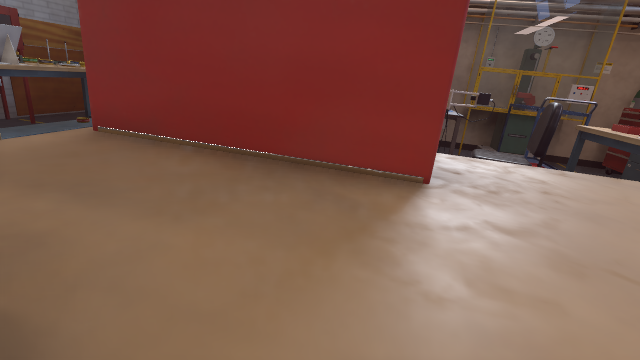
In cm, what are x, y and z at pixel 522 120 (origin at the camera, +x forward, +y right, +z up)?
(475.0, 302.7, 88.9)

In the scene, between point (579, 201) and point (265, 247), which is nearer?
point (265, 247)

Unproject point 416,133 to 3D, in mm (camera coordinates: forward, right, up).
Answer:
(217, 66, 32)

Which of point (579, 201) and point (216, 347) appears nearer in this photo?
point (216, 347)

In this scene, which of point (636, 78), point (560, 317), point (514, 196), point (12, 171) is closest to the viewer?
point (560, 317)

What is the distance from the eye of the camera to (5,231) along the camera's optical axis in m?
0.12

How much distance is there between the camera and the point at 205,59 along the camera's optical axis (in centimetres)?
23.6

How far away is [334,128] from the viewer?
0.23 meters

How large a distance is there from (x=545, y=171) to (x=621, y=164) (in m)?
5.64

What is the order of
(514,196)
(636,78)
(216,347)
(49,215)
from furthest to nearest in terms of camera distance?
(636,78)
(514,196)
(49,215)
(216,347)

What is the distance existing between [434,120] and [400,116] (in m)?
0.02

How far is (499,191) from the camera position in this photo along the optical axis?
22.6cm

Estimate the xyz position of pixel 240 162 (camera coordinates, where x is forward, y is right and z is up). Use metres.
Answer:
(0.230, -0.058, 0.013)

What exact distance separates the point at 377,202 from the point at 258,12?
0.15 meters

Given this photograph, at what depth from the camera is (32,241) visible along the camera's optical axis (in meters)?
0.11

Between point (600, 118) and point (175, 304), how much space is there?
6615 millimetres

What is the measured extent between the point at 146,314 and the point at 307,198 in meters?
0.10

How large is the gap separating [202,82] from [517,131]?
5544 millimetres

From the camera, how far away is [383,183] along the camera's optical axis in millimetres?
217

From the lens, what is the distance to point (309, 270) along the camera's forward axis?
0.366 feet

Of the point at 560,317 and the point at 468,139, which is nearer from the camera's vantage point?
the point at 560,317

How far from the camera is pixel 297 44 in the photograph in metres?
0.22

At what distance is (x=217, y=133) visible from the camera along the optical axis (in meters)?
0.25
